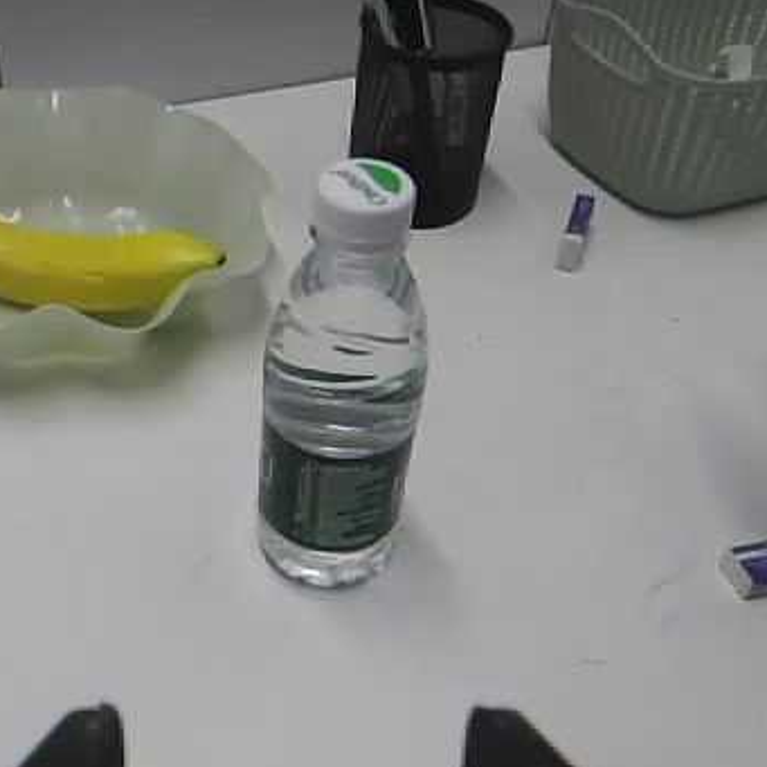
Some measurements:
Question: will need to grip the bottle @ 347,334, how wide is it
(in millimetres)
Answer: ~56mm

Question: What's the range from the camera to the bottle @ 347,334, in millimetres?
Answer: ~366mm

